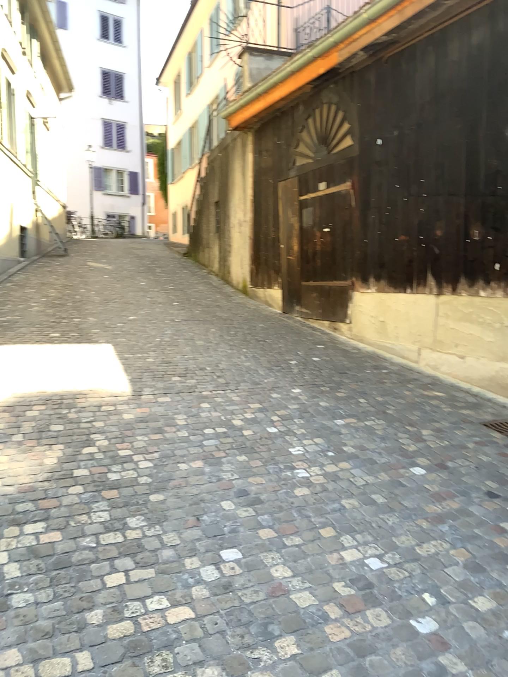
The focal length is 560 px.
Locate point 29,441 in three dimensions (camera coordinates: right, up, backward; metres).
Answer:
(-1.48, -0.69, -3.69)

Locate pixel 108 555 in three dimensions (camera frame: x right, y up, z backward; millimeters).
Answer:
(-670, -1001, -2576)

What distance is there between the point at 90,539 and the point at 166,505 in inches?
18.5

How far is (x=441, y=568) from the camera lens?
263cm

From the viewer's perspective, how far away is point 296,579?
8.15 feet

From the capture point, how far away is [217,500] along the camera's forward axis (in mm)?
3127

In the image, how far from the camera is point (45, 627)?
6.98ft

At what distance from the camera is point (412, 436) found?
421cm

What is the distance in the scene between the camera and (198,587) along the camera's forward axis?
240 cm

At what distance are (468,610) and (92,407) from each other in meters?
3.02

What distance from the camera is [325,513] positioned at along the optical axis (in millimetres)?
3062

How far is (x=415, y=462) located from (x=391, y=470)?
24 cm

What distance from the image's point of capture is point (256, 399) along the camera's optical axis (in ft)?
15.9

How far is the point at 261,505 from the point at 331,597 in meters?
0.80

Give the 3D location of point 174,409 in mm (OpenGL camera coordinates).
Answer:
(-637, -581, -4461)

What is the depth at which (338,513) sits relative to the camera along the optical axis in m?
3.07

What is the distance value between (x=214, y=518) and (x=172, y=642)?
879 millimetres
